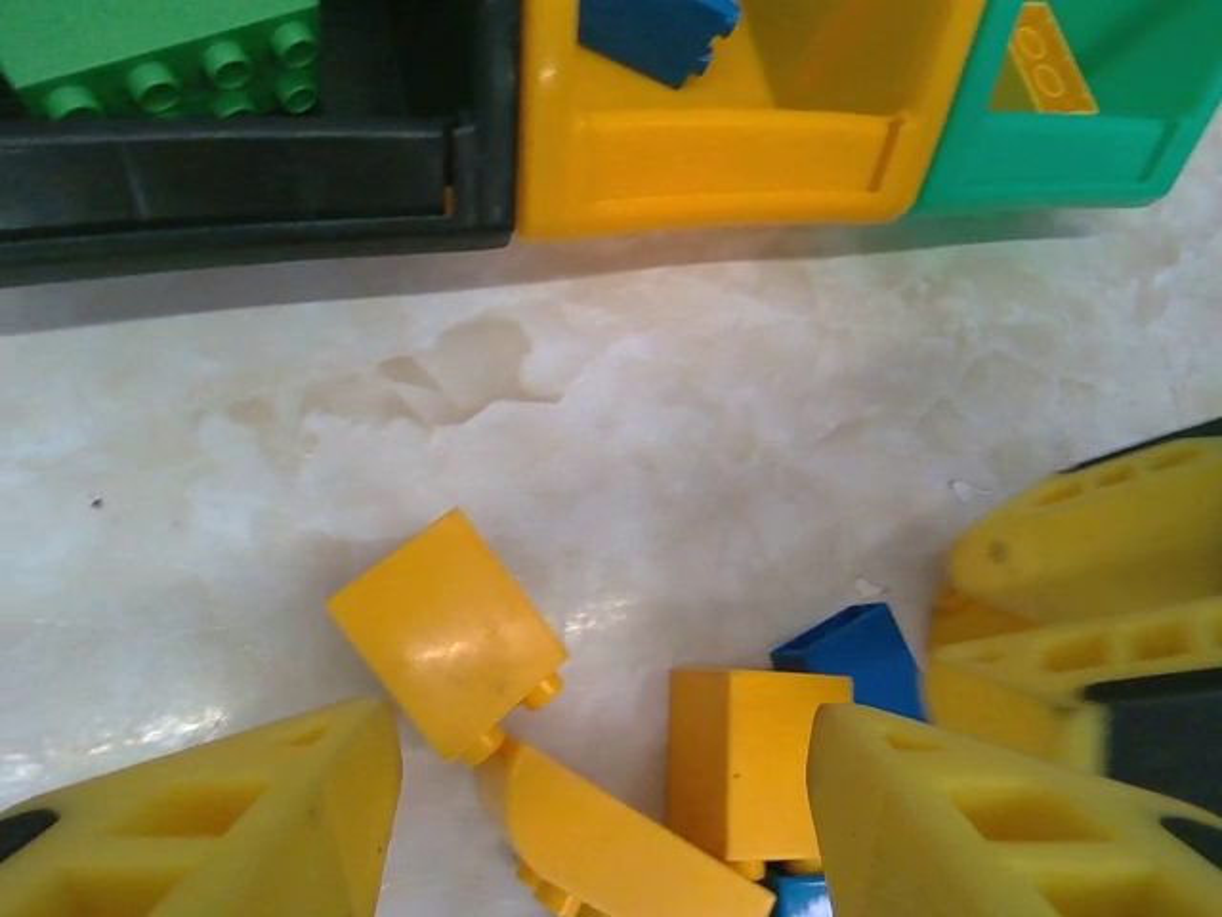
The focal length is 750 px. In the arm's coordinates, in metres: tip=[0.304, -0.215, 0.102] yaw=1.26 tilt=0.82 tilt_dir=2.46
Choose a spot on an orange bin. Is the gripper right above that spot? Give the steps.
Orange bin: pixel (812, 119)
Going straight down, the gripper lands at: (495, 723)
Error right in the image ≈ 0.071 m
Error up in the image ≈ 0.147 m
Image right, in the arm's axes = (cos(yaw), sin(yaw)) = (cos(1.26), sin(1.26)) = (0.306, 0.952)
Image up, in the arm's axes = (-sin(yaw), cos(yaw)) = (-0.952, 0.306)
Move = error right · image right + error up · image up = 0.071 · (0.306, 0.952) + 0.147 · (-0.952, 0.306) = (-0.118, 0.113) m
Goal = tip + move = (0.304, -0.215) + (-0.118, 0.113) = (0.186, -0.102) m
Distance to move = √((-0.118)² + 0.113²) = 0.163 m
Lined up (within 0.02 m)? 0.163 ≥ 0.02, so no
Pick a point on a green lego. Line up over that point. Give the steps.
Green lego: pixel (79, 58)
Going straight down, the gripper lands at: (495, 723)
Error right in the image ≈ -0.091 m
Error up in the image ≈ 0.123 m
Image right, in the arm's axes = (cos(yaw), sin(yaw)) = (cos(1.26), sin(1.26)) = (0.306, 0.952)
Image up, in the arm's axes = (-sin(yaw), cos(yaw)) = (-0.952, 0.306)
Move = error right · image right + error up · image up = -0.091 · (0.306, 0.952) + 0.123 · (-0.952, 0.306) = (-0.145, -0.049) m
Goal = tip + move = (0.304, -0.215) + (-0.145, -0.049) = (0.159, -0.264) m
Distance to move = √((-0.145)² + (-0.049)²) = 0.153 m
Lined up already (within 0.02 m)? 0.153 ≥ 0.02, so no
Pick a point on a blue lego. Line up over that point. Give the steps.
Blue lego: pixel (860, 644)
Going straight down, the gripper lands at: (495, 723)
Error right in the image ≈ 0.099 m
Error up in the image ≈ 0.018 m
Image right, in the arm's axes = (cos(yaw), sin(yaw)) = (cos(1.26), sin(1.26)) = (0.306, 0.952)
Image up, in the arm's axes = (-sin(yaw), cos(yaw)) = (-0.952, 0.306)
Move = error right · image right + error up · image up = 0.099 · (0.306, 0.952) + 0.018 · (-0.952, 0.306) = (0.013, 0.100) m
Goal = tip + move = (0.304, -0.215) + (0.013, 0.100) = (0.317, -0.115) m
Distance to move = √(0.013² + 0.100²) = 0.101 m
Lined up already (within 0.02 m)? 0.101 ≥ 0.02, so no
